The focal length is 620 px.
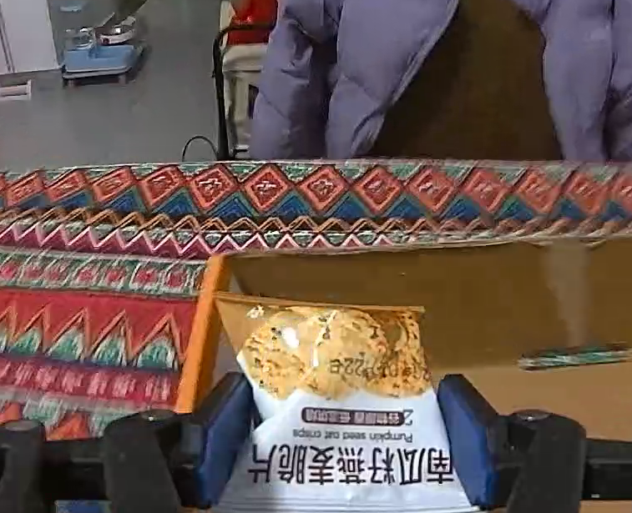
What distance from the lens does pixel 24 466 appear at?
8.1 centimetres

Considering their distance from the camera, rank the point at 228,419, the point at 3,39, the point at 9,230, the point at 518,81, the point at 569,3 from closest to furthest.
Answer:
the point at 228,419 → the point at 9,230 → the point at 569,3 → the point at 518,81 → the point at 3,39

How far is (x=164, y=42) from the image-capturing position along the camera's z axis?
110.39 inches

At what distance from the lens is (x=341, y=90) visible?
1026mm

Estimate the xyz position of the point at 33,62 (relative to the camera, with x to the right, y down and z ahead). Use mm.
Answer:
(-1211, -814, 2376)

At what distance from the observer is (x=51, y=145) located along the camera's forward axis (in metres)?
2.039

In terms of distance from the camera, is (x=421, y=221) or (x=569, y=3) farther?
(x=569, y=3)

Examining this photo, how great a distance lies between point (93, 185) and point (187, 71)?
2.245 metres

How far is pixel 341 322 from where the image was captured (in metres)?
0.151

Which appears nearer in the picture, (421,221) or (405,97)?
(421,221)

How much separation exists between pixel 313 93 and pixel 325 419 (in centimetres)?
100.4

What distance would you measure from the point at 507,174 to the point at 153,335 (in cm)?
25.6

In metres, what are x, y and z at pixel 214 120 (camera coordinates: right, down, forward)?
(-0.357, -0.475, 2.141)

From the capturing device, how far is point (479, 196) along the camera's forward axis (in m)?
0.391

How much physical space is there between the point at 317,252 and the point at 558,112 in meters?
0.772

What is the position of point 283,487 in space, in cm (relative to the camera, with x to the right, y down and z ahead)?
(-0.7, 4.9, 12.6)

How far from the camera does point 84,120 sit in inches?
85.80

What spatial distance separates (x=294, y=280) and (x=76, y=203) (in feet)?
0.680

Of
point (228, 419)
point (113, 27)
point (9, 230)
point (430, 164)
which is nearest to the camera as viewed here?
point (228, 419)

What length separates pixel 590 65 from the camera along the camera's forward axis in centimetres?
87.2

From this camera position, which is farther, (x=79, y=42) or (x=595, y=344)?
(x=79, y=42)

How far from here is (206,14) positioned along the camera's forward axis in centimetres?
313.4

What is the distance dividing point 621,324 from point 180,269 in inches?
9.12
